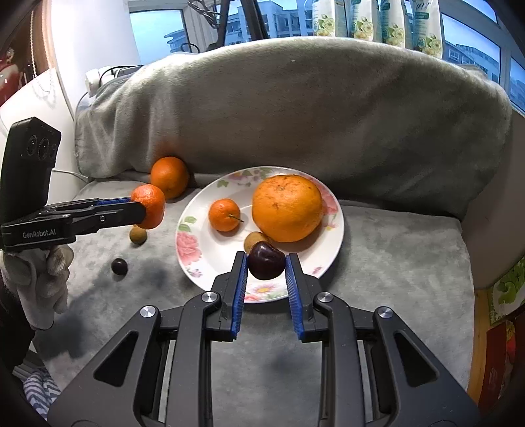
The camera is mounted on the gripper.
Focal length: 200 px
1. Would recording the width of the dark cherry at (266, 261) in place of the width of the big orange at (287, 203) overestimate or underestimate the true width of the big orange at (287, 203)?
Underestimate
2. If a photographer sorted just the dark cherry at (266, 261) and the big orange at (287, 203) into near and far layers, would the dark cherry at (266, 261) go in the background or the foreground?
The foreground
3. After exchanging the positions of the big orange at (287, 203) and the dark cherry at (266, 261), would the camera see the dark cherry at (266, 261) as the more distant of the two?
Yes
